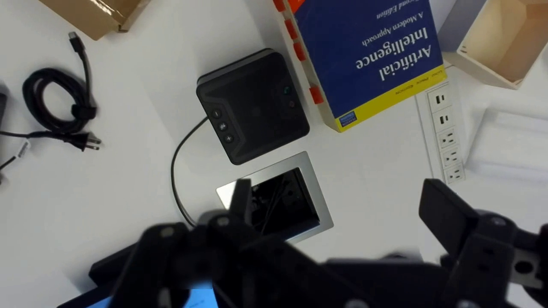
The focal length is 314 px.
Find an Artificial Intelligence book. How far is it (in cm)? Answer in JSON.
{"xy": [377, 56], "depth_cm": 44.3}
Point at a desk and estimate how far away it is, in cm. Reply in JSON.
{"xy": [141, 184], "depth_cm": 49.0}
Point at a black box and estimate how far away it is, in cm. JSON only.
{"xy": [255, 107], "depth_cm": 41.0}
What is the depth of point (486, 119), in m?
0.56
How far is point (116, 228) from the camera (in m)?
0.51
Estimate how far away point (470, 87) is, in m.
0.53
